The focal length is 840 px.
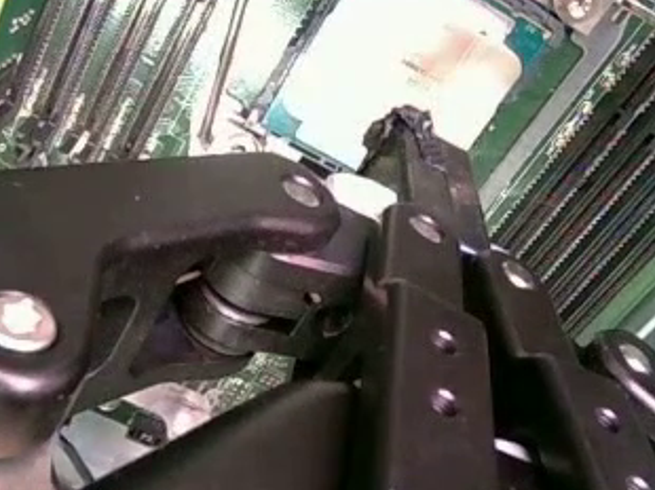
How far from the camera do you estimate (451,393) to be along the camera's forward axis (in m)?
0.087

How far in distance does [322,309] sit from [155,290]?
0.025 meters

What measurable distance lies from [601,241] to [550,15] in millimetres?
63

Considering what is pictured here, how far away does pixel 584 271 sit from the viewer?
0.717 feet

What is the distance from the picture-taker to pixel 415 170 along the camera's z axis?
14.9cm

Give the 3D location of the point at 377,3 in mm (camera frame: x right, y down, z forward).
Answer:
(11, -52, 178)

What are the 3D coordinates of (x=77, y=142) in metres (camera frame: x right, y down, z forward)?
(-0.061, -0.025, 0.204)

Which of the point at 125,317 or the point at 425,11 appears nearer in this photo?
the point at 125,317

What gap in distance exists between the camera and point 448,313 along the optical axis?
0.102 metres

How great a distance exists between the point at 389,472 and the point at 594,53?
0.143 m

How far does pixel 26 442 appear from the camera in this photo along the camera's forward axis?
0.074 metres

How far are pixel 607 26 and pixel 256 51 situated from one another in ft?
0.259

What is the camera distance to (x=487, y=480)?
0.077 meters

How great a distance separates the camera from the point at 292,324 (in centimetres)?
11.8

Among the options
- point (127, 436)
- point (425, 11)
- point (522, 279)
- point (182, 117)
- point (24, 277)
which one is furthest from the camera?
point (127, 436)

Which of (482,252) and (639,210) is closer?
(482,252)

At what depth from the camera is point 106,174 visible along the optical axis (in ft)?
0.324

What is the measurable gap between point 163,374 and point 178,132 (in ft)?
0.351

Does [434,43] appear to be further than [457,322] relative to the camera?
Yes

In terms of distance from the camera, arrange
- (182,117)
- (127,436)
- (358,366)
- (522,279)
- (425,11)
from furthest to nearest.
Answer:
(127,436)
(182,117)
(425,11)
(522,279)
(358,366)

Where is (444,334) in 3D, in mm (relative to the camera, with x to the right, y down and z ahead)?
(14, 10, 97)

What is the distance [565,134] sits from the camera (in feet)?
0.654

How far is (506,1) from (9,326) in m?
0.140
